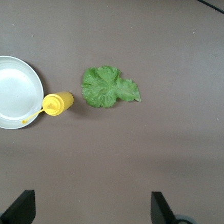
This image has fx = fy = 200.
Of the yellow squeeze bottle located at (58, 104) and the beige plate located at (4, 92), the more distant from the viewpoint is the beige plate.
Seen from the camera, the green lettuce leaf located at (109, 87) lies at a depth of 54 cm.
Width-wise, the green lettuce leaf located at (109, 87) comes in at 14 cm.
